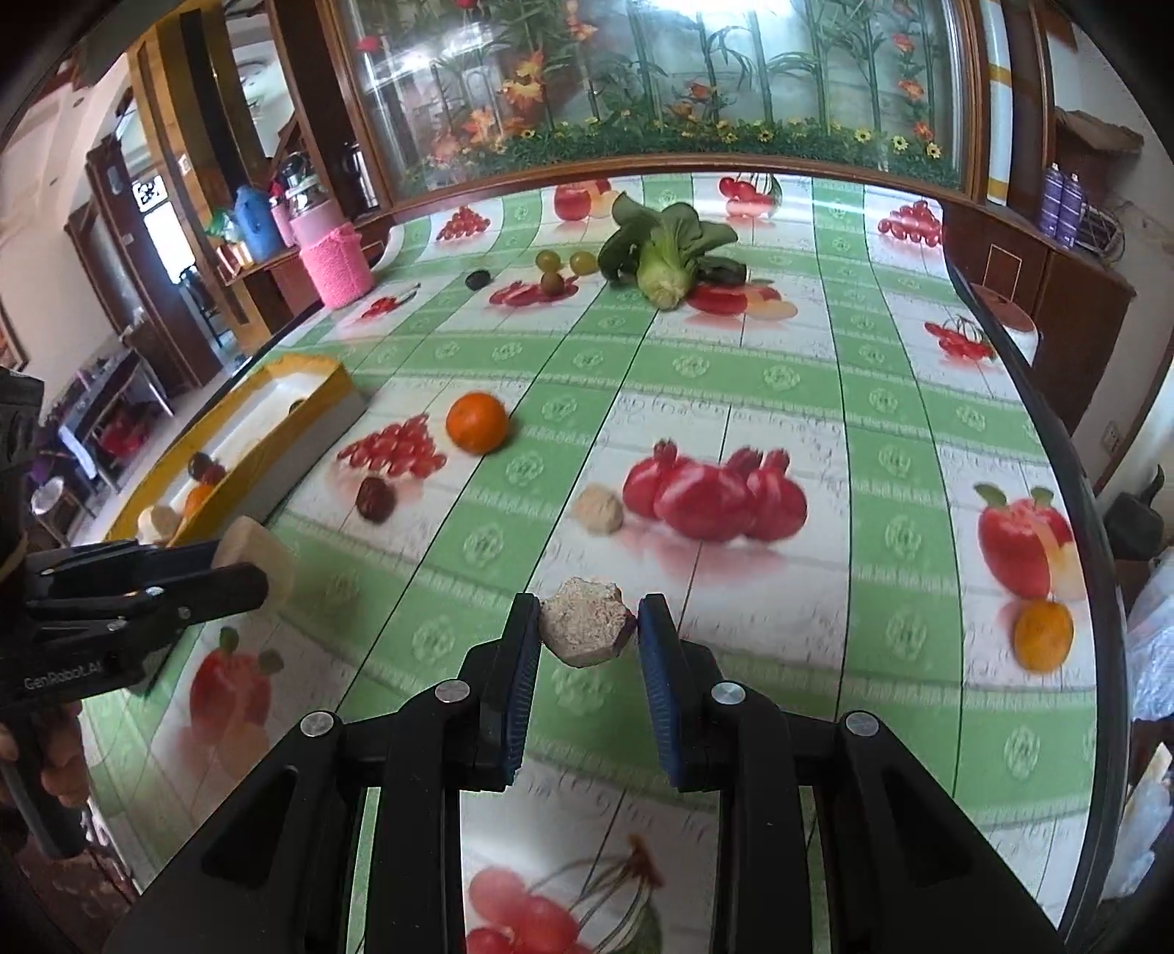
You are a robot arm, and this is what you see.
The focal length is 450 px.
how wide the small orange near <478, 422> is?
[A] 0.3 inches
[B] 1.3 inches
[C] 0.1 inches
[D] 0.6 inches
[B] 1.3 inches

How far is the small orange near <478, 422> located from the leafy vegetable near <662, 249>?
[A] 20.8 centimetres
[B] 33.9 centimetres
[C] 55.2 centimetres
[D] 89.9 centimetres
[A] 20.8 centimetres

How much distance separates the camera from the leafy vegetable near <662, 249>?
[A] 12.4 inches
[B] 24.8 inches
[A] 12.4 inches

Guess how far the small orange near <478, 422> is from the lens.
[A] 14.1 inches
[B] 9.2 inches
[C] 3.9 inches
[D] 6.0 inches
[B] 9.2 inches

